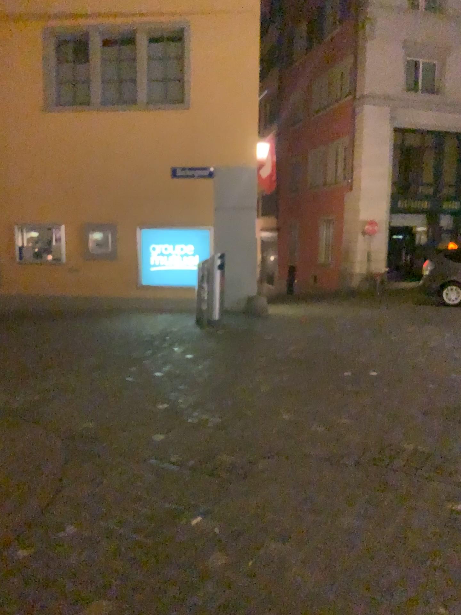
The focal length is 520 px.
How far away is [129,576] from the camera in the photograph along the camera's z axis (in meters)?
2.28

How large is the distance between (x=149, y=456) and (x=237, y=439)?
2.23 ft

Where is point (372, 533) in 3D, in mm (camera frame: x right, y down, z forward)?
(710, 1157, 2570)

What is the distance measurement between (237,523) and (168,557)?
17.0 inches

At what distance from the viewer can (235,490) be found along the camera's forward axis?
10.0 feet

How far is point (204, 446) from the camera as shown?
368cm

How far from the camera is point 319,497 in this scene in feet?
9.67

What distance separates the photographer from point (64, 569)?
7.68 ft

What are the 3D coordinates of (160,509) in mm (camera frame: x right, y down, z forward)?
(-377, 1143, 2832)

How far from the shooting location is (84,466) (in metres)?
3.38

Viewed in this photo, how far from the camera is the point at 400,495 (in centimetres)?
295

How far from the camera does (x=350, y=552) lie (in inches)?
95.4

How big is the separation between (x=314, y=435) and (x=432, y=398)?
4.63ft

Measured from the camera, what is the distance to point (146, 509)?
284 centimetres

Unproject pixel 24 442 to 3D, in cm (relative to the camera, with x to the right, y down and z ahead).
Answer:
(-151, 103, 378)
